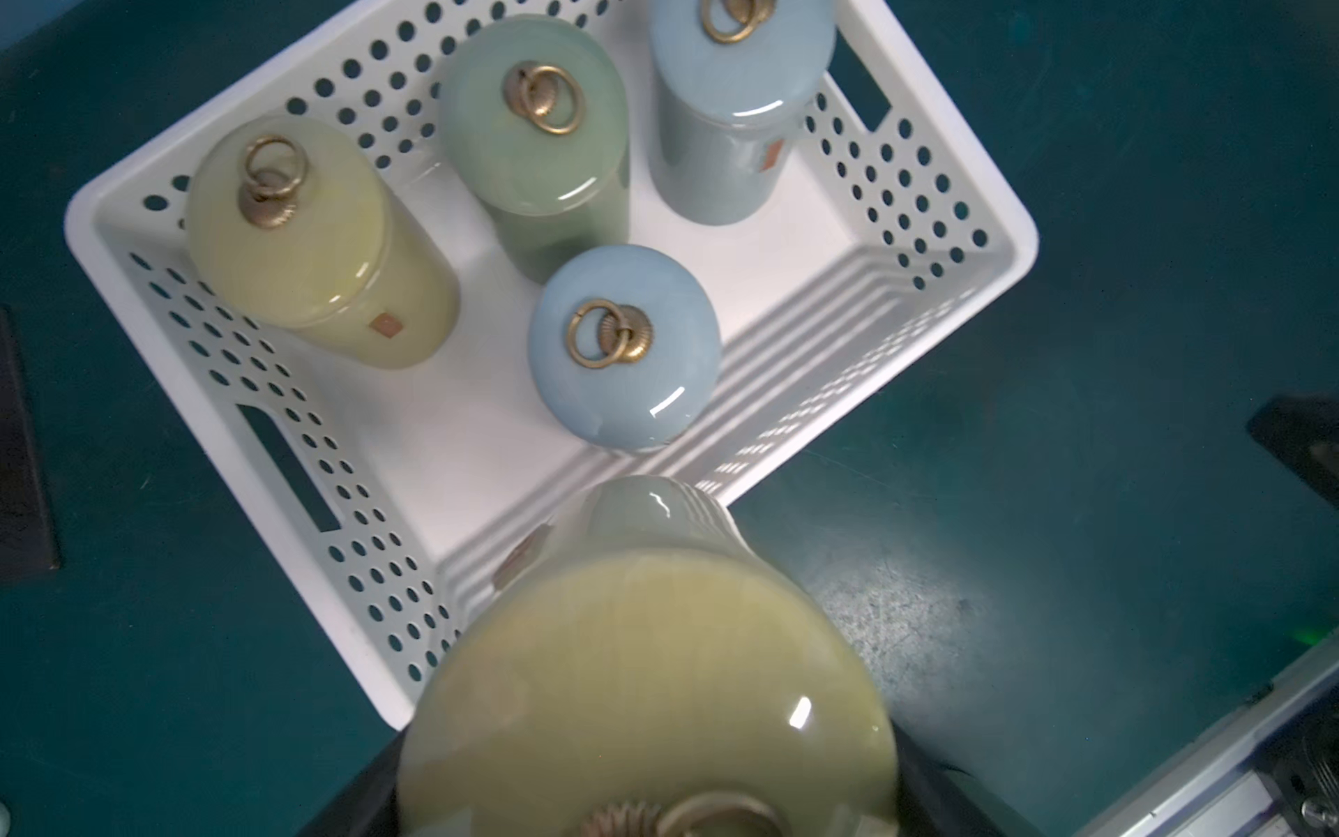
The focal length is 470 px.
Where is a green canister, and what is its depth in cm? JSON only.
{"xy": [532, 123], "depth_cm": 18.4}
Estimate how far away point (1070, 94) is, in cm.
29.2
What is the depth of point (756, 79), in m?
0.192
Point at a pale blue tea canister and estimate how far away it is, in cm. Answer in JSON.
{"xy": [625, 333], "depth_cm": 17.8}
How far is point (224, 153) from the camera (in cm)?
17.9
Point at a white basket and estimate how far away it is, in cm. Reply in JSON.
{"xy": [439, 460], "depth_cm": 27.0}
